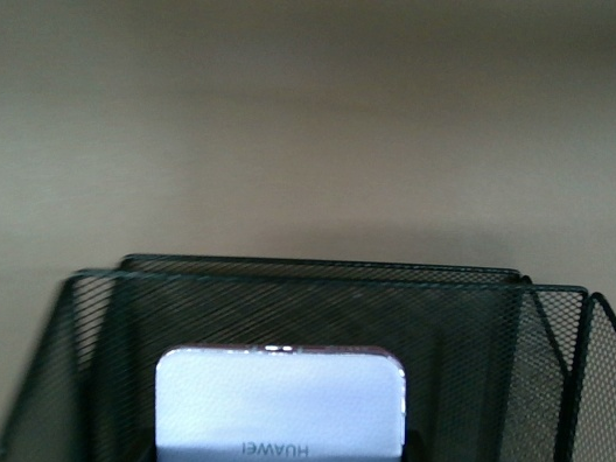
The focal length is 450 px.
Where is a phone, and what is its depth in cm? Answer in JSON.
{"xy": [279, 408], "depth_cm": 13.4}
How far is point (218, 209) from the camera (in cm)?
26.2
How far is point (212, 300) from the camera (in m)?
0.266
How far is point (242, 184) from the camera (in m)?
0.262
